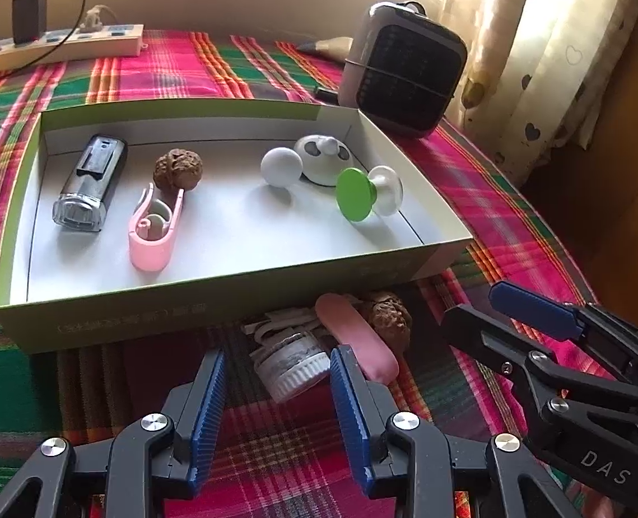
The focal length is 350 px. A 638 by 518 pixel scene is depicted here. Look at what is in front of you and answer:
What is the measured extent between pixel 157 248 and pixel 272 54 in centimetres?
41.1

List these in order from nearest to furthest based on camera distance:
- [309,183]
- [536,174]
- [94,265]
1. [94,265]
2. [309,183]
3. [536,174]

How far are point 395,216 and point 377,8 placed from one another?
0.680ft

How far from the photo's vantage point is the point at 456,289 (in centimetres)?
21.9

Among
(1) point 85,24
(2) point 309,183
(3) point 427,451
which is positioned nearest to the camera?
(3) point 427,451

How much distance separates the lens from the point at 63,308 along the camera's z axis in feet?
0.293

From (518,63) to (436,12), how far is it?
0.827ft

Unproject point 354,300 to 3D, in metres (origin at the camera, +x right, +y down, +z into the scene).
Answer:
(0.017, 0.019, 0.162)

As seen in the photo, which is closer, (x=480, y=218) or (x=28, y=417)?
(x=28, y=417)

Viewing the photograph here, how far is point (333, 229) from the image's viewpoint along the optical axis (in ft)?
0.688

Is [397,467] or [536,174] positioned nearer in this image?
[397,467]

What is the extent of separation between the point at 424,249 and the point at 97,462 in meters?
0.164

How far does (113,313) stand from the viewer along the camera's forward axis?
0.103 metres

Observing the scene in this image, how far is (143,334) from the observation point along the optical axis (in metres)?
0.122

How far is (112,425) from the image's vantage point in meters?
0.100

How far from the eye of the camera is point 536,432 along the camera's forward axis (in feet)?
0.269

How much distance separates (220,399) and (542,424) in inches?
3.99

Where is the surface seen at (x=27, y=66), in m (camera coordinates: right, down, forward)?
(-0.316, -0.224, 0.237)

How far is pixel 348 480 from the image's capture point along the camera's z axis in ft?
0.390

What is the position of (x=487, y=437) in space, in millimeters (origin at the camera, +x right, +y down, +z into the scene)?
(94, 94, 153)

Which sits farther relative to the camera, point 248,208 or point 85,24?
point 85,24

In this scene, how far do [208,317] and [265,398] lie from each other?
0.041 m

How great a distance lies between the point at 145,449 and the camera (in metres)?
0.062
